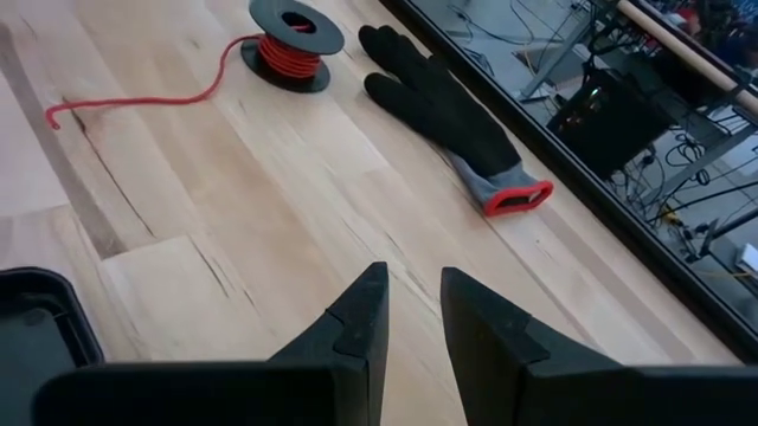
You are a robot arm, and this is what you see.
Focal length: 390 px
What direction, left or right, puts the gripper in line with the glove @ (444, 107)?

Right.

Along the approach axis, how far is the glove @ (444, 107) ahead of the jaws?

23.6 centimeters.

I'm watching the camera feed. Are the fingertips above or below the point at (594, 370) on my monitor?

Above.

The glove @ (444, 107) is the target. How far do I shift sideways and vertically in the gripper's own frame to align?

Right by 4.2 centimeters and up by 2.7 centimeters.

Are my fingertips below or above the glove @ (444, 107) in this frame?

Below.

